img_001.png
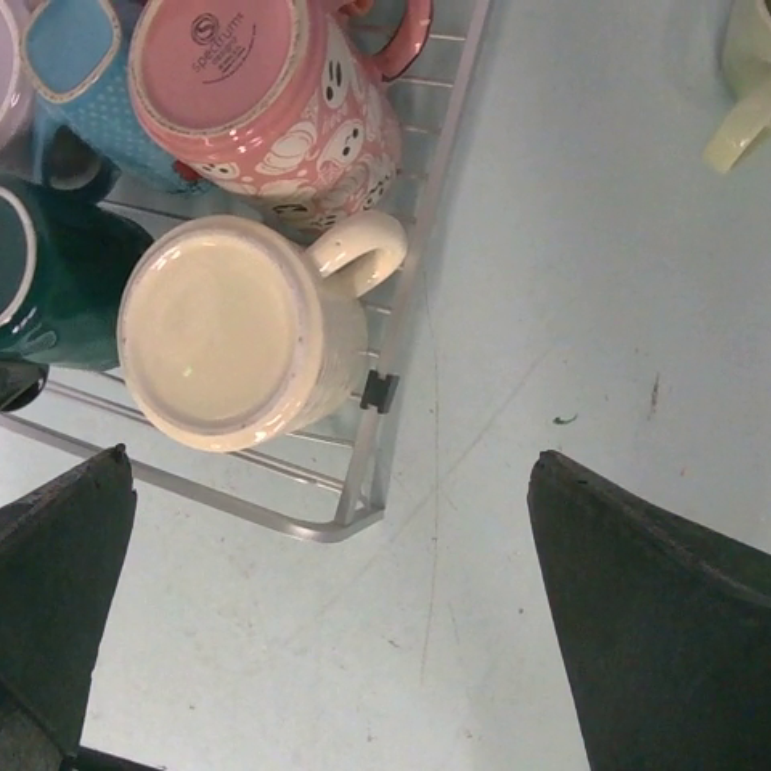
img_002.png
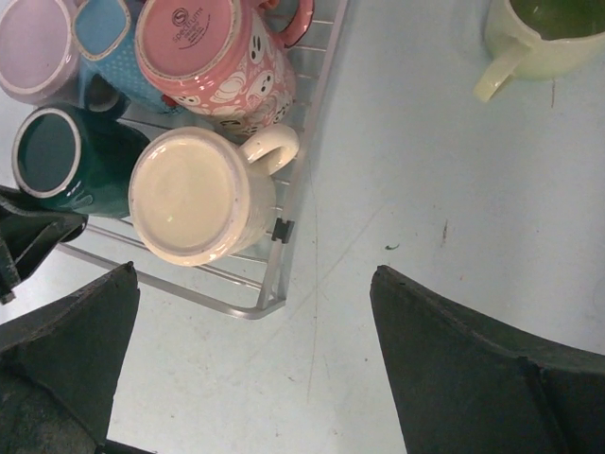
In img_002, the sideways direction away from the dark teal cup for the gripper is right.
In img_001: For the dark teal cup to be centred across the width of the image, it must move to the right.
